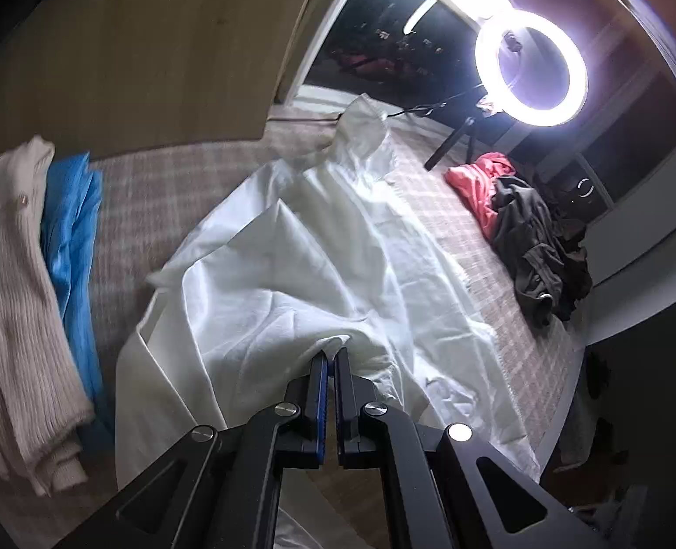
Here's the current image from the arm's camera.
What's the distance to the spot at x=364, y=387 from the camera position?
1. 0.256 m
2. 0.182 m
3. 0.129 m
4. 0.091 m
4.
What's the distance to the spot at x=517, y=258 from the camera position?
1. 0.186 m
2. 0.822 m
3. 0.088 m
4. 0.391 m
4.
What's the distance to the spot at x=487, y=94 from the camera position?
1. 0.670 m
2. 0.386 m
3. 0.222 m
2.
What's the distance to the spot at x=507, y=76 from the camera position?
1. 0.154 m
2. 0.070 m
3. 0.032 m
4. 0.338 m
4.
